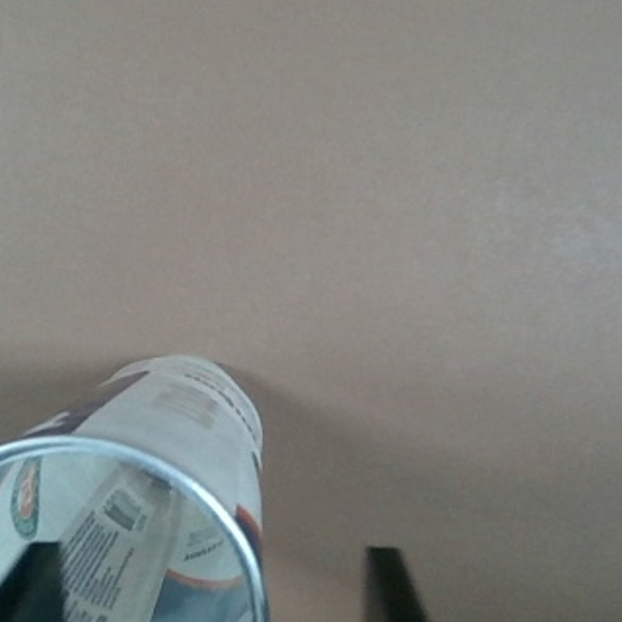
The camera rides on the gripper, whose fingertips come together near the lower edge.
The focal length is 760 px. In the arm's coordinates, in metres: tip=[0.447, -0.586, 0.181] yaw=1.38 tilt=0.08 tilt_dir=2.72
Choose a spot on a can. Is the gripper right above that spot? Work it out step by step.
Can: at (183, 601)
Going straight down, the gripper lands at: (232, 452)
Offset right in the picture: about -0.011 m
Offset up in the picture: about -0.016 m
Picture right, in the arm's axes = (cos(yaw), sin(yaw)) = (cos(1.38), sin(1.38)) = (0.190, 0.982)
Picture up, in the arm's axes = (-sin(yaw), cos(yaw)) = (-0.982, 0.190)
Move = offset right * picture right + offset up * picture up = -0.011 * (0.190, 0.982) + (-0.016) * (-0.982, 0.190) = (0.014, -0.014) m
Target = tip + move = (0.447, -0.586) + (0.014, -0.014) = (0.461, -0.600) m
Length of the move = sqrt(0.014^2 + (-0.014)^2) = 0.01980 m
Lined up (within 0.02 m)? 0.01980 < 0.02, so yes
